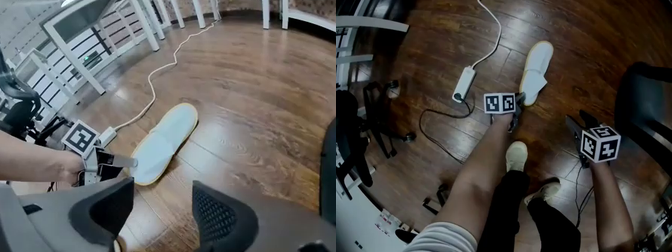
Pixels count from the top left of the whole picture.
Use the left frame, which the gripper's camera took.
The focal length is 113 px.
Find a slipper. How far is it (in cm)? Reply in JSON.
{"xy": [161, 142], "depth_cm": 34.9}
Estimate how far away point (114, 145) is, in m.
0.49
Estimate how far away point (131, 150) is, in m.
0.44
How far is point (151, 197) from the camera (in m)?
0.31
